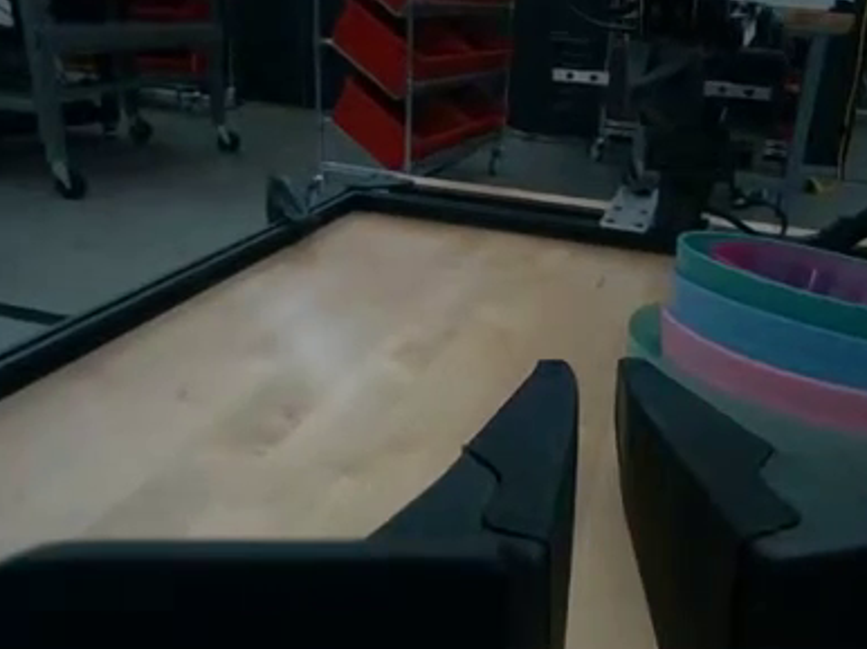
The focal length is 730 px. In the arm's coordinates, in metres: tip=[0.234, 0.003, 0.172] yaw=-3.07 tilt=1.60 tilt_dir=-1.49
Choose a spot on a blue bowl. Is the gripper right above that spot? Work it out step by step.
Blue bowl: at (843, 360)
Where the gripper would land: below the picture
Gap right in the picture ≈ 0.115 m
Gap up in the picture ≈ 0.160 m
Picture right, in the arm's axes = (cos(yaw), sin(yaw)) = (cos(-3.07), sin(-3.07)) = (-0.997, -0.072)
Picture up, in the arm's axes = (-sin(yaw), cos(yaw)) = (0.072, -0.997)
Move = gap right × picture right + gap up × picture up = 0.115 × (-0.997, -0.072) + 0.160 × (0.072, -0.997) = (-0.103, -0.168) m
Goal = tip + move = (0.234, 0.003) + (-0.103, -0.168) = (0.131, -0.165) m
Distance to move = √((-0.103)² + (-0.168)²) = 0.197 m
Lined up (within 0.02 m)? 0.197 ≥ 0.02, so no
